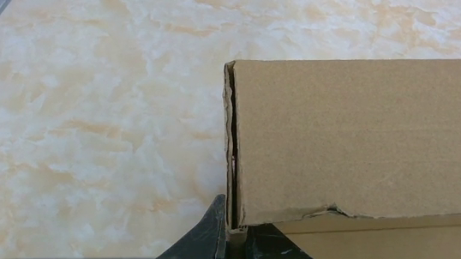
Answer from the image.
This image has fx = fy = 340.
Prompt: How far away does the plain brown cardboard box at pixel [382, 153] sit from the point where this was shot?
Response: ~0.095 meters

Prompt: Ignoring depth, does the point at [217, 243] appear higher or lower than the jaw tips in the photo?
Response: lower

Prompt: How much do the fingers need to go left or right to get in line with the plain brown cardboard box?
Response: 0.041 meters right

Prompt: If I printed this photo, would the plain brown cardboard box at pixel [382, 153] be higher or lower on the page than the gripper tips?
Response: higher

